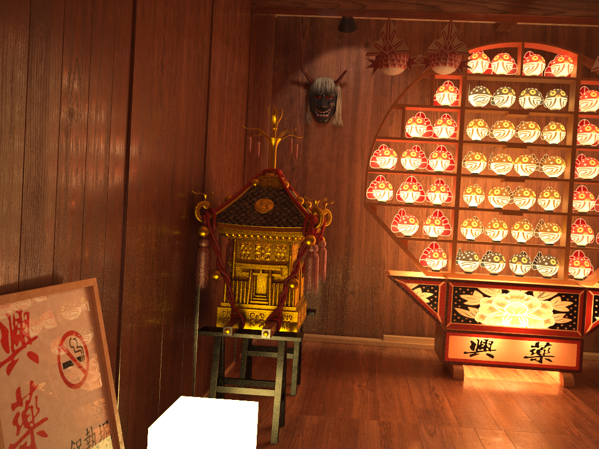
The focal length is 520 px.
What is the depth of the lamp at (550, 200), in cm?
342.5
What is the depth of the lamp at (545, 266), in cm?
343.7
